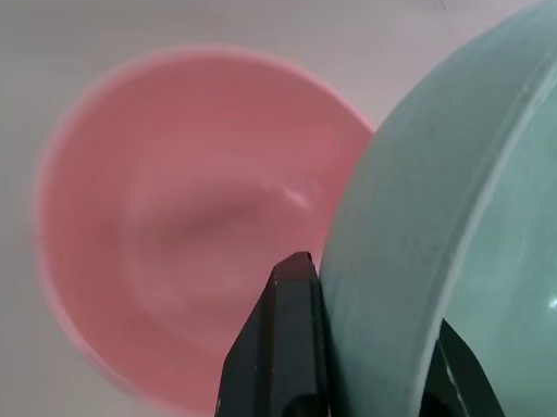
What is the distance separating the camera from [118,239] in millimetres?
179

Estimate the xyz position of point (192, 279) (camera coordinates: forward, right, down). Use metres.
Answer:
(0.190, -0.038, 0.032)

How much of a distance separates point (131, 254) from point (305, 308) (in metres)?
0.131

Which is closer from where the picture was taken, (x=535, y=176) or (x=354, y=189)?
(x=354, y=189)

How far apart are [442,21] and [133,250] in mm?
284

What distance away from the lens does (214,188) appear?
0.678ft

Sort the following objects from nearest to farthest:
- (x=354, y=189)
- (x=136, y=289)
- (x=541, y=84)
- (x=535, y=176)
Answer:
1. (x=541, y=84)
2. (x=354, y=189)
3. (x=535, y=176)
4. (x=136, y=289)

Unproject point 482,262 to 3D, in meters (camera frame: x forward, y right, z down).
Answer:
(0.133, 0.064, 0.017)

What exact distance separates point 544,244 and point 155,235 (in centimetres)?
15.0

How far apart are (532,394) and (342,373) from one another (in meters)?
0.115

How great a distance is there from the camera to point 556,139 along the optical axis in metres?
0.121

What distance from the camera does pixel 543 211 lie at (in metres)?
0.130

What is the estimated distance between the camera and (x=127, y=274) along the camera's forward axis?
17.7 centimetres

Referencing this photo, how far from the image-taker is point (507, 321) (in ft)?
0.450

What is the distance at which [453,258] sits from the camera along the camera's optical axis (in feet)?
0.167

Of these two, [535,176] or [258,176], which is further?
[258,176]

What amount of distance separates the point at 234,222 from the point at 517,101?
0.537 ft

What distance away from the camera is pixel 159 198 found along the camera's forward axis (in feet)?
0.638

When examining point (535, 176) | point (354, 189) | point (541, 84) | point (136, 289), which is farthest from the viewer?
point (136, 289)

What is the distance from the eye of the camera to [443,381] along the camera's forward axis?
59mm

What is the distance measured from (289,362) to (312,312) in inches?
0.41

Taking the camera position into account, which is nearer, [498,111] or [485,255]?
[498,111]

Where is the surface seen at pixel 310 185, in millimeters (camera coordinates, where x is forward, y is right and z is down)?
(219, 16, -12)
